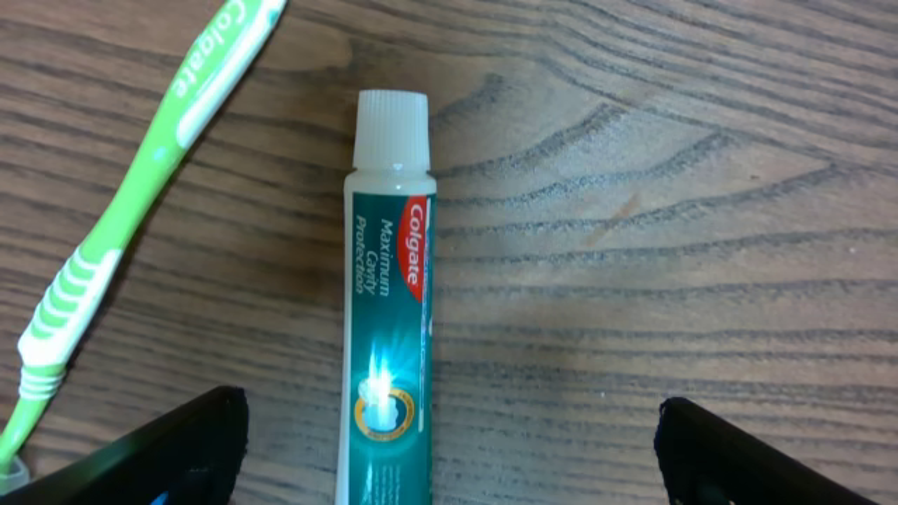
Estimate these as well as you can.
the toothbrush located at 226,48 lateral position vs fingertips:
5 centimeters to the left
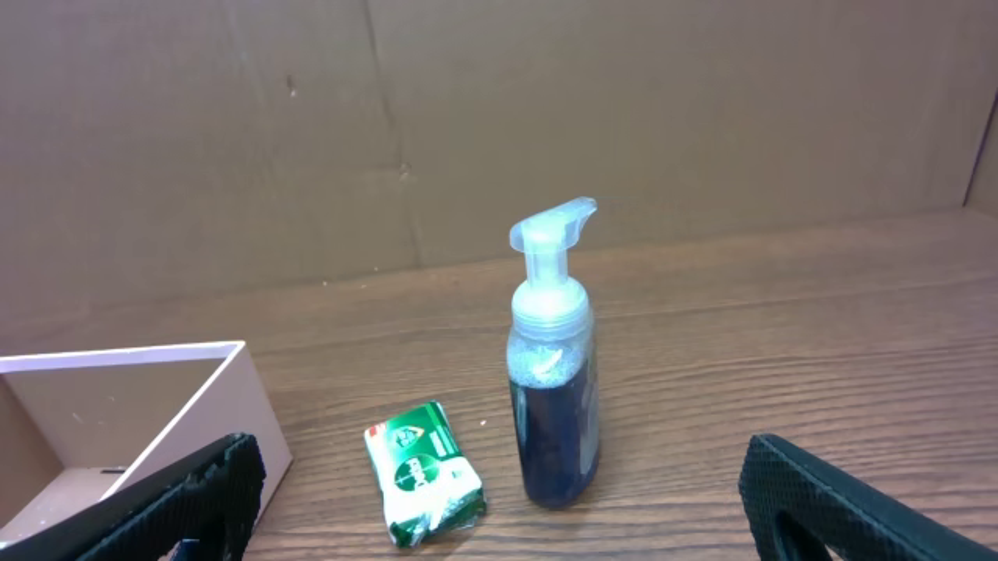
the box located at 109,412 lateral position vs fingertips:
27 centimeters to the left
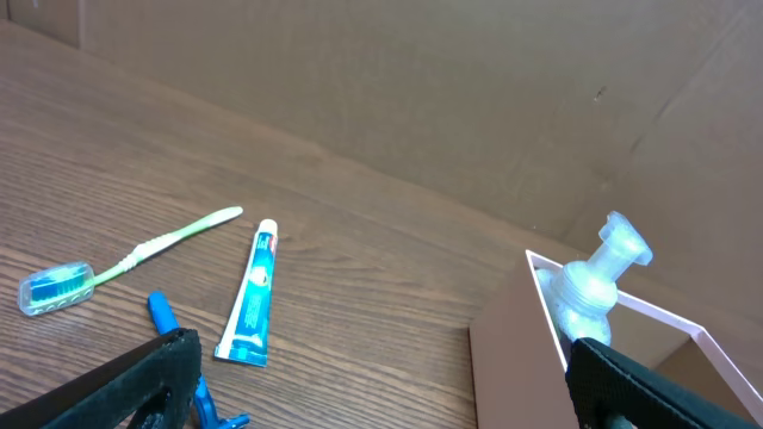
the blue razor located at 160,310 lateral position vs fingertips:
15 centimeters to the left
